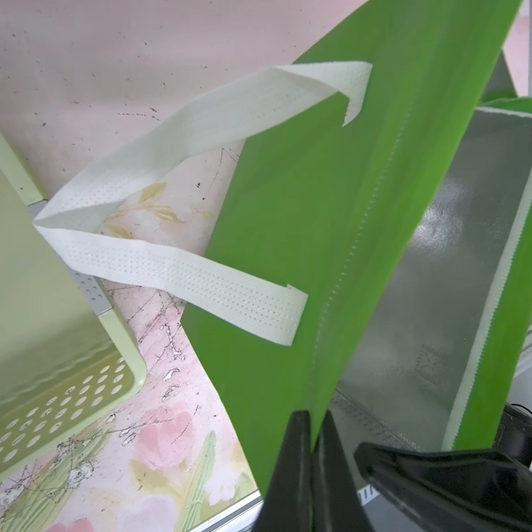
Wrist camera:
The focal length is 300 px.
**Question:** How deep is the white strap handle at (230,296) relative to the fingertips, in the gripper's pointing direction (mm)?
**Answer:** 49

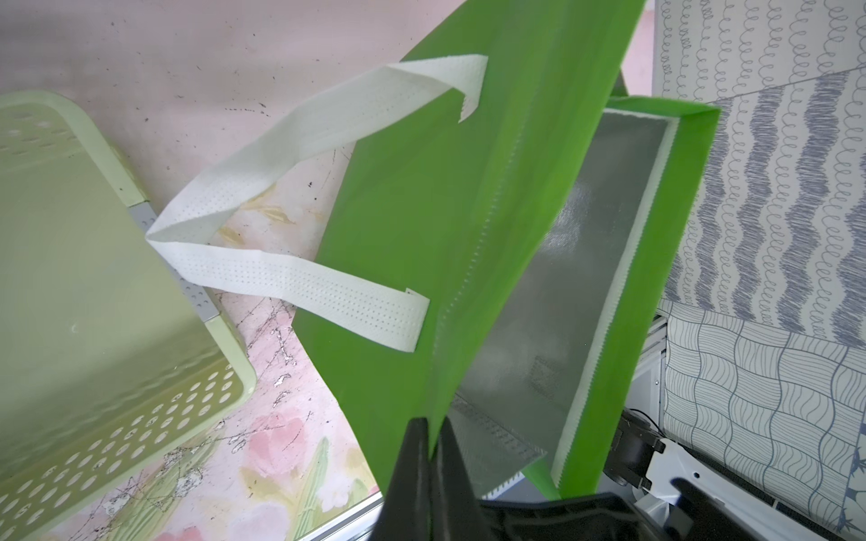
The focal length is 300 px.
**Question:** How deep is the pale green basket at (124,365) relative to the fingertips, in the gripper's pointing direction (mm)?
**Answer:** 132

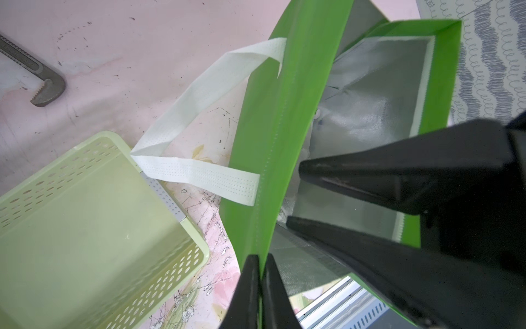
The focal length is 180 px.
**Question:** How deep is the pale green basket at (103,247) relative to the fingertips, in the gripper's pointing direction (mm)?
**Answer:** 144

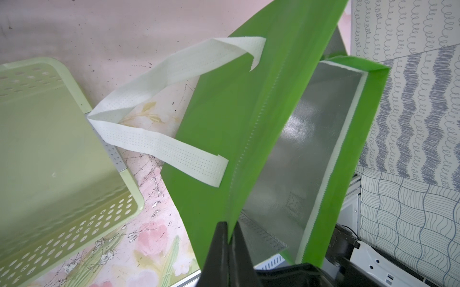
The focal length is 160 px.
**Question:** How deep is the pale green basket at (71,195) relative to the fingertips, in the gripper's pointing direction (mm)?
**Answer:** 135

